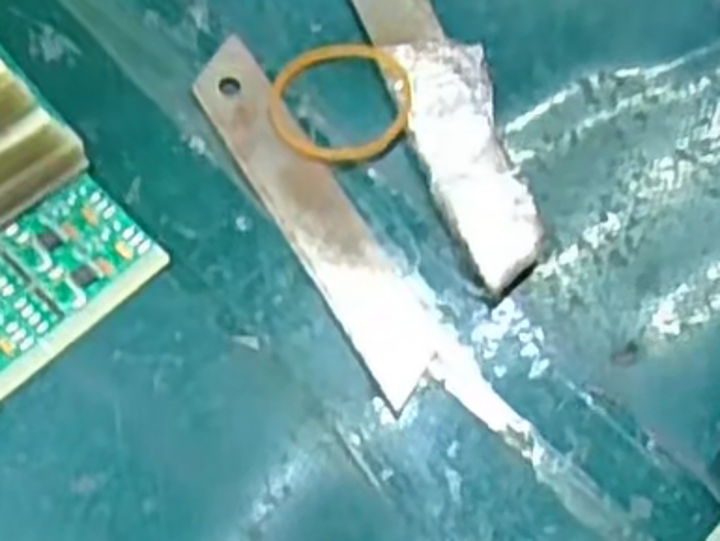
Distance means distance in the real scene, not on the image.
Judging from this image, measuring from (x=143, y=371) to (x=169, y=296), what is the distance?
18 mm

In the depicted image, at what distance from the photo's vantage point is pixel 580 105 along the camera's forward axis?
0.270 m

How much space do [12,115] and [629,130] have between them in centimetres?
14.0

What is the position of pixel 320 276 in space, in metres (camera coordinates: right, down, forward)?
(-0.009, 0.001, 0.246)

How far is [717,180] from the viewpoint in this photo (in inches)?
10.28

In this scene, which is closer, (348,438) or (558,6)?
(348,438)

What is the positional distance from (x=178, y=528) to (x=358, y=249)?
7.3 cm

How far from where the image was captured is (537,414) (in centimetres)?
23.5

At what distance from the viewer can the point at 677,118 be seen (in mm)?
269

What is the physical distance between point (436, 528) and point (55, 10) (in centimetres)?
15.7

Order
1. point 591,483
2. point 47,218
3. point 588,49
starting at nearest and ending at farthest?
point 591,483 < point 47,218 < point 588,49

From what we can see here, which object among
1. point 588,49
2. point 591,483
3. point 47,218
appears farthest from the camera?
point 588,49

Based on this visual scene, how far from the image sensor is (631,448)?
231mm

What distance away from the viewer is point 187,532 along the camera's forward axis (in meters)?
0.219

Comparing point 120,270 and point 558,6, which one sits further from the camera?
point 558,6

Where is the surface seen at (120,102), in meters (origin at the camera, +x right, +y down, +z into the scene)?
(-0.056, -0.039, 0.267)

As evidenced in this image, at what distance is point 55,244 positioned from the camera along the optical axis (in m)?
0.247

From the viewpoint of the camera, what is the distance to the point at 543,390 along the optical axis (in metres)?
0.237

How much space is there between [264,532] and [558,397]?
69 millimetres

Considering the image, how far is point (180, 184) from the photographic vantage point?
25.7 cm

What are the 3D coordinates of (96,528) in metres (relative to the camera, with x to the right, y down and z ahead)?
(-0.053, 0.052, 0.220)

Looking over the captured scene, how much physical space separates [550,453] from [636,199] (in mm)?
66

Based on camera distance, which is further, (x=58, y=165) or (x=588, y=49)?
(x=588, y=49)
